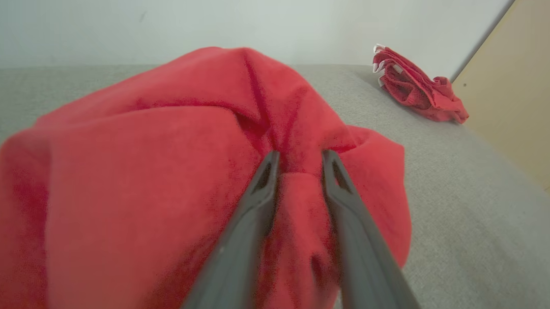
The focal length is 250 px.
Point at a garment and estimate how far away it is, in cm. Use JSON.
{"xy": [425, 93], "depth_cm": 36.7}
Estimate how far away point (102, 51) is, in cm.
37.0
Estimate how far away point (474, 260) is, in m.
0.225
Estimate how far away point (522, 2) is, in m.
0.781
